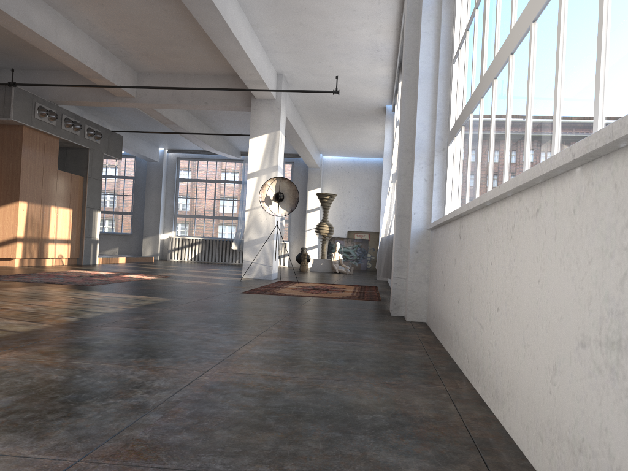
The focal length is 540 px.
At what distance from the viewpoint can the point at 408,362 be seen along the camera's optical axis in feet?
9.79

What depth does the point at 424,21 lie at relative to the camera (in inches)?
194

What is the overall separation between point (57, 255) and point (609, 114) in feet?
40.4

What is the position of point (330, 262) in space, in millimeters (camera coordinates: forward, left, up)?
(15829, 200, -431)

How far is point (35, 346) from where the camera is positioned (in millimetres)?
2899

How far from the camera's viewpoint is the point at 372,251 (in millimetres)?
19068

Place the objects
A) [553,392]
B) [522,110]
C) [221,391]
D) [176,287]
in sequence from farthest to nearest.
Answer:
1. [176,287]
2. [522,110]
3. [221,391]
4. [553,392]

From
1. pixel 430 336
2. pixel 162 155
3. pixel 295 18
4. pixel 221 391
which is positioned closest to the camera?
pixel 221 391

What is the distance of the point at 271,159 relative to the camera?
1045cm

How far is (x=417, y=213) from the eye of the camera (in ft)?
16.1

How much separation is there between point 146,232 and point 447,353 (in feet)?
58.3

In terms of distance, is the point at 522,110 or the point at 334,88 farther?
the point at 334,88

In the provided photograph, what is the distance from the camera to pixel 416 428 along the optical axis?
185cm

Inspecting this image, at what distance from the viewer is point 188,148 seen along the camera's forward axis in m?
19.0

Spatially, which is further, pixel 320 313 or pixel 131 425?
pixel 320 313

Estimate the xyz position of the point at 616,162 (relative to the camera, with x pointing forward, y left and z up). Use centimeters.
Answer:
(111, -57, 17)

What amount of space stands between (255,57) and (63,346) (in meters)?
6.71

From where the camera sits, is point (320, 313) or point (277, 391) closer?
point (277, 391)

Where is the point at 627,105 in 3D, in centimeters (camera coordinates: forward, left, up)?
(134, -71, 35)

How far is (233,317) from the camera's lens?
449cm

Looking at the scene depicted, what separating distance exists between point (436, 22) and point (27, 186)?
903 centimetres

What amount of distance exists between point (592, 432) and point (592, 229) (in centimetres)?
44

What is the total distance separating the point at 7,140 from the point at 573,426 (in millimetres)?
11707
